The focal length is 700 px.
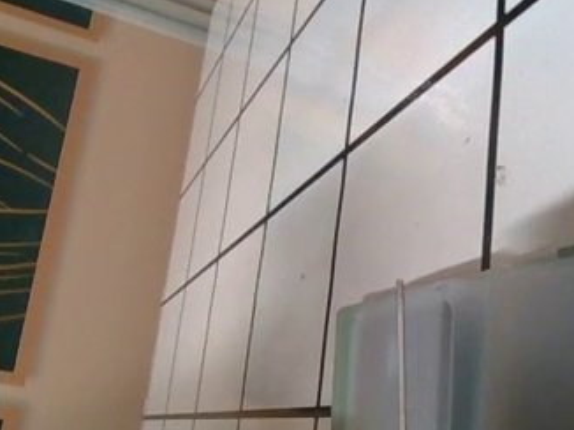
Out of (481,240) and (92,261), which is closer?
(481,240)

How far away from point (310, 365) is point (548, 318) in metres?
0.149

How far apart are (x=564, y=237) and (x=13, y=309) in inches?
24.37

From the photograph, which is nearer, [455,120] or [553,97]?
[553,97]

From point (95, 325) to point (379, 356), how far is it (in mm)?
551

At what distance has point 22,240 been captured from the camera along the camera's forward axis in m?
0.690

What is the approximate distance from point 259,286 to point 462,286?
207mm

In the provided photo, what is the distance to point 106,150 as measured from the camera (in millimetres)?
736

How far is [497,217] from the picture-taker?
0.164 meters

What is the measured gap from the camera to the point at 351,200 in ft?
0.848

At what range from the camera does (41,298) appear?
679mm

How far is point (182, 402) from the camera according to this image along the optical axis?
0.469 metres

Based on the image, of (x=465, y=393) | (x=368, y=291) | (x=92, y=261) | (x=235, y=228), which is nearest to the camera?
(x=465, y=393)

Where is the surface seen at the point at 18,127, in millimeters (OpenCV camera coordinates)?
(-253, -80, 720)

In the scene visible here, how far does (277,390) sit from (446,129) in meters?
0.142

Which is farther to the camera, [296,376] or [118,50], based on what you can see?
[118,50]

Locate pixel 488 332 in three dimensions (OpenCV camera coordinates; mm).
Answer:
(41, 24, 137)

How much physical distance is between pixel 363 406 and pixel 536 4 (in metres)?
0.110

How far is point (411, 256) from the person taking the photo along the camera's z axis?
20.2cm

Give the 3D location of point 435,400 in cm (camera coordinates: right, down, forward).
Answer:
(3.2, 4.0, 14.6)

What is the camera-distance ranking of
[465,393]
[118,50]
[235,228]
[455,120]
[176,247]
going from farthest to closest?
[118,50]
[176,247]
[235,228]
[455,120]
[465,393]

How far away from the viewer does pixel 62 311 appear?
67.9 cm

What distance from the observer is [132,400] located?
66.4cm
